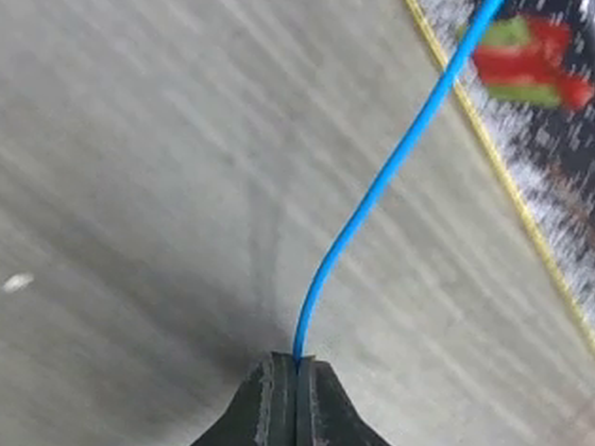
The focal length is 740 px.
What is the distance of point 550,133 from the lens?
0.15 m

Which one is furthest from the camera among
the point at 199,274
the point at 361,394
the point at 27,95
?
the point at 361,394

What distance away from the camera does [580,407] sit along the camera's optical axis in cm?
21.0

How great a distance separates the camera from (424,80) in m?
0.16

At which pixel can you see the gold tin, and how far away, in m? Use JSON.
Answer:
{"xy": [594, 154], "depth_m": 0.142}

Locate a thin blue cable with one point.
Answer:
(384, 167)

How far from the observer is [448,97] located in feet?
0.54

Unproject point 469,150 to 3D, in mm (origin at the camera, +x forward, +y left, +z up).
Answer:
(169, -39, 16)

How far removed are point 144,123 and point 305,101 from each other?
3.2cm

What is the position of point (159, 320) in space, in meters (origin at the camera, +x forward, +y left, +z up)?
(0.138, 0.026, -0.018)

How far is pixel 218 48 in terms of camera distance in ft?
0.44

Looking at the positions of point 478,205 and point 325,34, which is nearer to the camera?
point 325,34

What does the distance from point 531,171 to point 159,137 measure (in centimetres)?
8.1

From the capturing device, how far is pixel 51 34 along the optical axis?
12.0 centimetres

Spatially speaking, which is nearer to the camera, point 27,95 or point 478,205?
point 27,95

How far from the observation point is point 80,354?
0.430 feet

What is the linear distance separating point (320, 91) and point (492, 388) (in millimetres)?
92

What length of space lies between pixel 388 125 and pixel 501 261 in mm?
50

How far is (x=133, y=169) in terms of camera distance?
131mm
